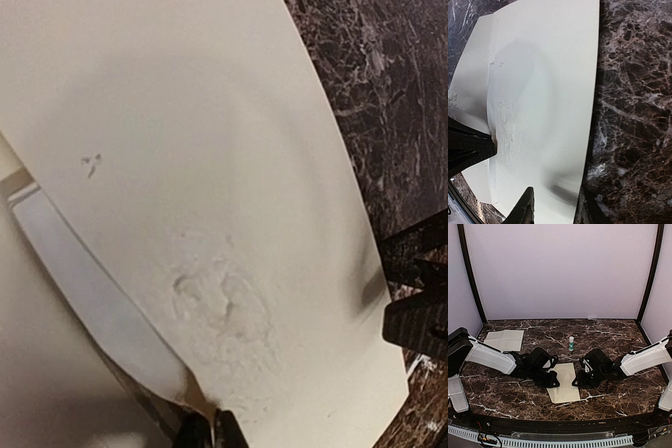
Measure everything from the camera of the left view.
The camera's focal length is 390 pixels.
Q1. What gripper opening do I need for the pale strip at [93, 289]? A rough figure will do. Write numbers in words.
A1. one centimetre

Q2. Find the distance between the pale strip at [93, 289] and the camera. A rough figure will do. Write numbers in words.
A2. eight centimetres

